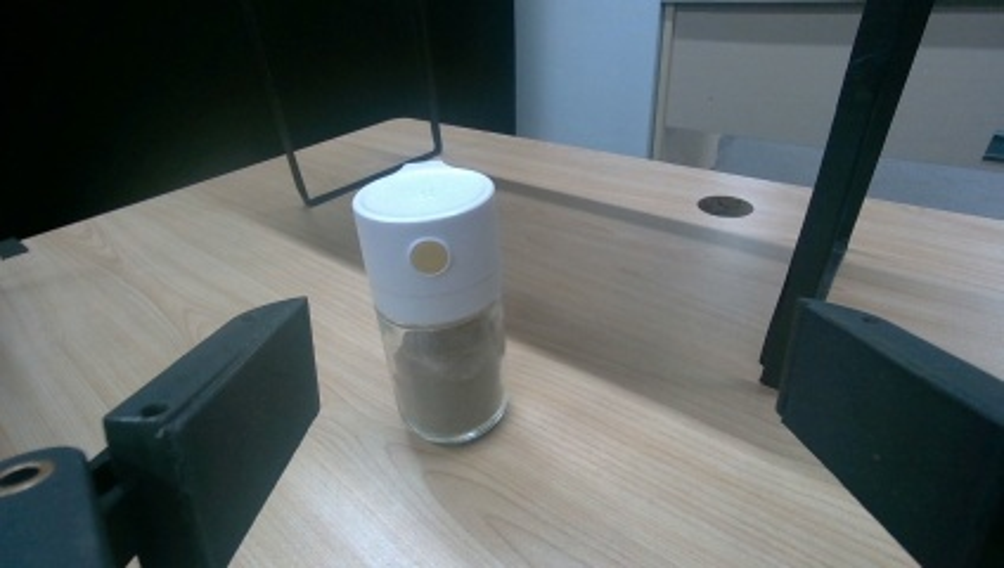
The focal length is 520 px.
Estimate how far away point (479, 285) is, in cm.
26.5
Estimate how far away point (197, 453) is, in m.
0.061
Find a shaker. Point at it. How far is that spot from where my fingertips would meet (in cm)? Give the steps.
Where the fingertips would meet: pixel (542, 313), depth ≈ 11.2 cm
Shaker: pixel (436, 313), depth ≈ 26.5 cm
Forward = object depth - fingertip depth = 26.5 - 11.2 = 15.3 cm
Right of the fingertips ≈ -4.2 cm
Down from the fingertips ≈ 0.9 cm
Total distance = √(forward² + right² + down²) = √(15.3² + (-4.2)² + 0.9²) = 15.9 cm
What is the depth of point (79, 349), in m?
0.439
